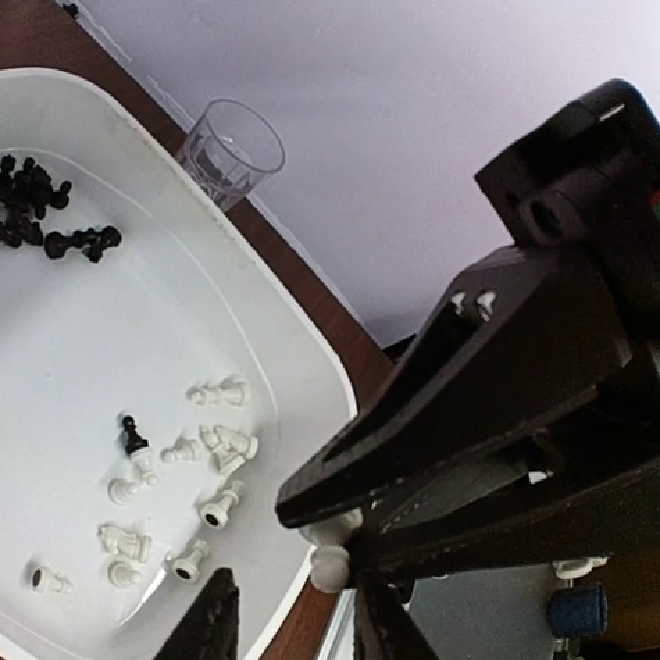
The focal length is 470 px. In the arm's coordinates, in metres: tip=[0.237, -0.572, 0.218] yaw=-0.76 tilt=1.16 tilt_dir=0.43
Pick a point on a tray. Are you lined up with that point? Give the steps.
Tray: at (74, 320)
Where the gripper would land if it went straight down: (298, 590)
Offset right in the image: about -0.032 m
Offset up in the image: about 0.169 m
Image right, in the arm's axes = (cos(yaw), sin(yaw)) = (cos(-0.76), sin(-0.76)) = (0.725, -0.689)
Image up, in the arm's axes = (-sin(yaw), cos(yaw)) = (0.689, 0.725)
Move = offset right * image right + offset up * image up = -0.032 * (0.725, -0.689) + 0.169 * (0.689, 0.725) = (0.093, 0.145) m
Goal = tip + move = (0.237, -0.572) + (0.093, 0.145) = (0.330, -0.427) m
Length of the move = sqrt(0.093^2 + 0.145^2) = 0.172 m
Lined up (within 0.02 m)? 0.172 >= 0.02, so no
